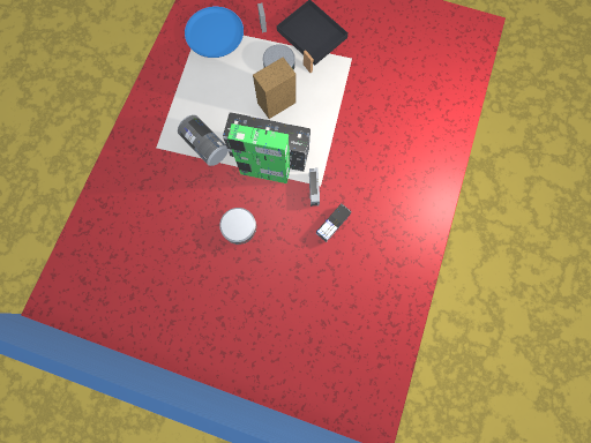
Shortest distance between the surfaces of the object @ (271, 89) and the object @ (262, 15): 0.179m
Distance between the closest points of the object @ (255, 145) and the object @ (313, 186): 0.049m
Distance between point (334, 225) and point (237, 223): 0.229m
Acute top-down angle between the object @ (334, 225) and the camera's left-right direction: 49 degrees
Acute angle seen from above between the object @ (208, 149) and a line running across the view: 46 degrees
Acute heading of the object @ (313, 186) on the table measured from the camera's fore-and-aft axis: 2 degrees
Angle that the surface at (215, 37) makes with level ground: 0 degrees
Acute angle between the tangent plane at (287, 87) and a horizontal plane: 89 degrees
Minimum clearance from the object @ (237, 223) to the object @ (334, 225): 0.144m
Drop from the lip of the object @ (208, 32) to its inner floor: 0.011m
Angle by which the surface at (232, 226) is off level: 0 degrees
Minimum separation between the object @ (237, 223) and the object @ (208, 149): 0.125m
